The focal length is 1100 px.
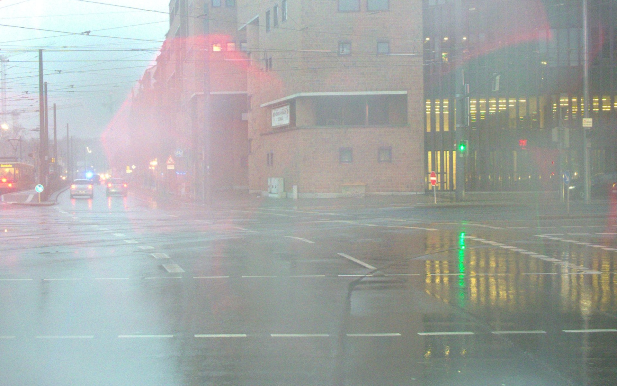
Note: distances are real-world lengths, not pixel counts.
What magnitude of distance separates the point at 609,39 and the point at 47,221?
102 ft

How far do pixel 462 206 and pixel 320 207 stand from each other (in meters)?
25.6

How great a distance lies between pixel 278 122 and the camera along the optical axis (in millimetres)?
78898

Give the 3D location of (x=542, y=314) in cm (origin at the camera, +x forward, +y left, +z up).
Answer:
(4416, -946, -497)

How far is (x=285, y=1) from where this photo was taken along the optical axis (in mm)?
75127

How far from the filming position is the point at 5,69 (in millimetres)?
13099

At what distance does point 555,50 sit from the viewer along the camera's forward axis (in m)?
44.1

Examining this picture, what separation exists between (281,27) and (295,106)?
21.6ft

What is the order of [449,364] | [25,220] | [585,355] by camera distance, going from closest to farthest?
[449,364] → [585,355] → [25,220]

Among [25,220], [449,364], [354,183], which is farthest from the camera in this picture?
[354,183]

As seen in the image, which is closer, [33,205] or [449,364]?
[449,364]

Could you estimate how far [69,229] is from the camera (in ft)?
194

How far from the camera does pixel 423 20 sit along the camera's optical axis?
68.2 m

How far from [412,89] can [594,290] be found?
26.9 meters

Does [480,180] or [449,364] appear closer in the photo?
[449,364]

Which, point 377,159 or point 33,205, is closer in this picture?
point 33,205

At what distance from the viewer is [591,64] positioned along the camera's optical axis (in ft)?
143

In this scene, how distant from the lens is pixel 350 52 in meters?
68.7

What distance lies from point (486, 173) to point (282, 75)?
1692 cm

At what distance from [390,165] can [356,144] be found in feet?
8.08

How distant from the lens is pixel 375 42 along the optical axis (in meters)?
68.5

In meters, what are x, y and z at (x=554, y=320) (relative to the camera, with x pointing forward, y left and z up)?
(43.98, -9.93, -5.22)

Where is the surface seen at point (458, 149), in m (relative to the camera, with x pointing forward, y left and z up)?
(68.18, -9.41, 2.43)
